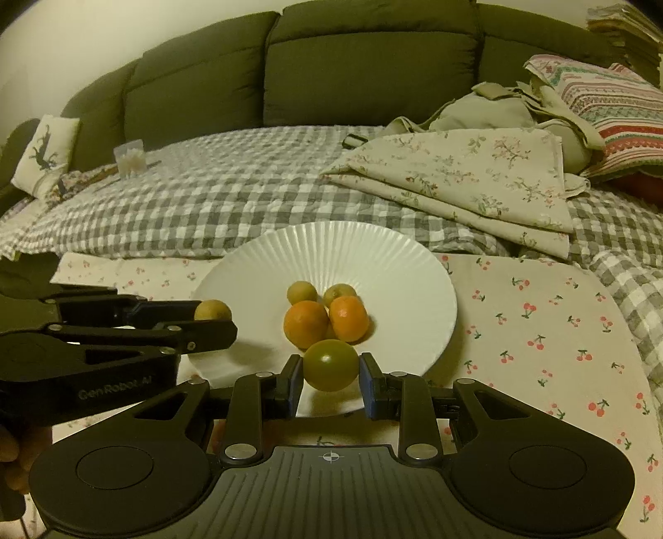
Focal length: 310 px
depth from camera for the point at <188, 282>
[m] I'd say 0.323 m.
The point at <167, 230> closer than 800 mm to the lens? yes
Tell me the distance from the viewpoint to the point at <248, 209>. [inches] I'd say 13.8 in.
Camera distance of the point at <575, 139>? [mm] Roughly 304 mm from the viewpoint.
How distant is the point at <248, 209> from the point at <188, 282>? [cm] approx 11.2 cm
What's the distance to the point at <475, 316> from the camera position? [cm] Approximately 24.3 cm.
